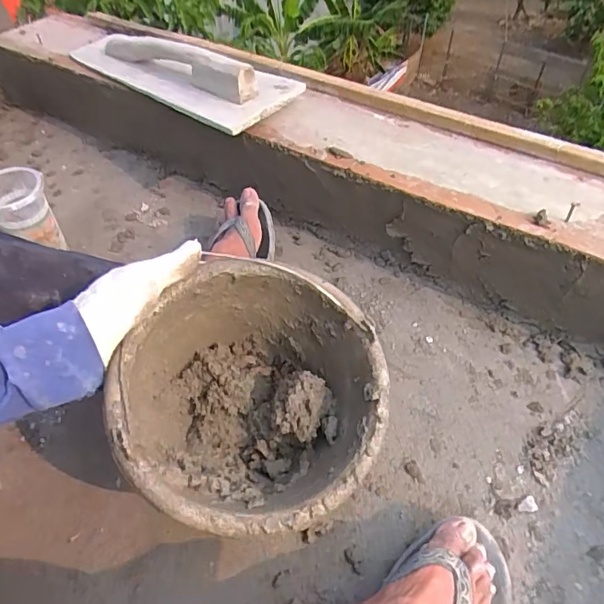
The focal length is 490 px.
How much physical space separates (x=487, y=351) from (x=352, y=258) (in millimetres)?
249

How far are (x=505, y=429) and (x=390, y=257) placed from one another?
29.7 cm

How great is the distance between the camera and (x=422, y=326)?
69.1 cm

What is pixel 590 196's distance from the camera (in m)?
0.65

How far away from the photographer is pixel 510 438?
0.59 metres

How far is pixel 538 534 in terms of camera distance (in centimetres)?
52.2

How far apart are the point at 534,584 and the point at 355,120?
0.65 meters

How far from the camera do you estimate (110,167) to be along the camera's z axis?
904 mm

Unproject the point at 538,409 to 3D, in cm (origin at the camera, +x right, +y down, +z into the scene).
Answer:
(29.5, 13.5, 60.9)

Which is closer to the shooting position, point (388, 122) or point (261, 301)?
point (261, 301)

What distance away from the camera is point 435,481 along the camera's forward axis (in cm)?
56.1

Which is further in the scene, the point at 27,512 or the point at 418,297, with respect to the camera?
the point at 418,297

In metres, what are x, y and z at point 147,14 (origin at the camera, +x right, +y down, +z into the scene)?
(-0.571, -1.066, 1.802)

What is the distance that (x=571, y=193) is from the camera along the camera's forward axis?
653 mm

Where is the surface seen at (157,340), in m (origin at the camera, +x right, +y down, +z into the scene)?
(-0.140, 0.038, 0.473)

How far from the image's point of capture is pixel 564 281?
610mm

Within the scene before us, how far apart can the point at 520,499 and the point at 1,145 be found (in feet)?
3.48

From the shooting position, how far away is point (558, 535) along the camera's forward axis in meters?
0.52

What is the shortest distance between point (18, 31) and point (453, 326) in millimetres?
950

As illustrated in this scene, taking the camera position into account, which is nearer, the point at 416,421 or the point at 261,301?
the point at 261,301

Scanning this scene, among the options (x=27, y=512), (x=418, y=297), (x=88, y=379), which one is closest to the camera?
(x=88, y=379)

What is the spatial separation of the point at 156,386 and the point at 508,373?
0.44 metres

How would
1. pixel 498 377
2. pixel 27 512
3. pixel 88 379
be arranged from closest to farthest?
pixel 88 379
pixel 27 512
pixel 498 377
